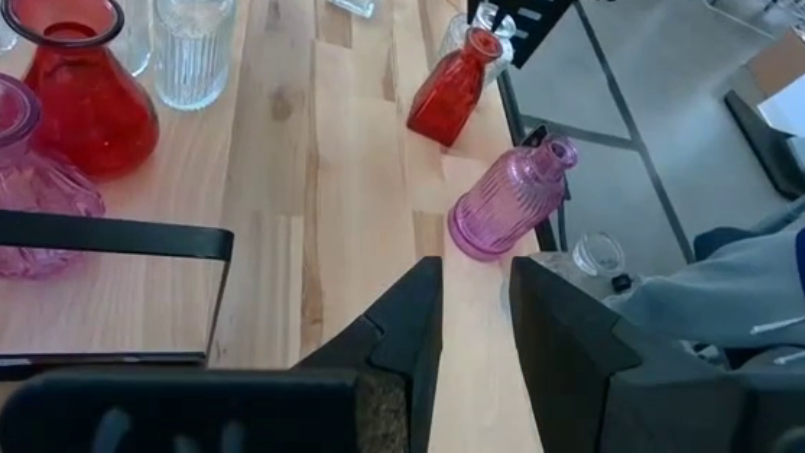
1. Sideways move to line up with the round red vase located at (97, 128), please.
left: 19.5 cm
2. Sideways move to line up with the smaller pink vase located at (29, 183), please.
left: 17.8 cm
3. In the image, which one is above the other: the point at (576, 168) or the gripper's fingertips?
the point at (576, 168)
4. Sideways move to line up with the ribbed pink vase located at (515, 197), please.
right: 4.7 cm
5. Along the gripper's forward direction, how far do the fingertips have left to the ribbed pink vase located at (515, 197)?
24.4 cm
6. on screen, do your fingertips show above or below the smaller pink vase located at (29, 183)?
below
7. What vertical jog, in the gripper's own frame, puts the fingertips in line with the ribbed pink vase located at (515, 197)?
down: 6.9 cm
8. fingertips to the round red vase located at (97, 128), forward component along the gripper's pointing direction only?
15.0 cm
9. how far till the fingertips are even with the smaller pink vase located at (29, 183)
8.3 cm
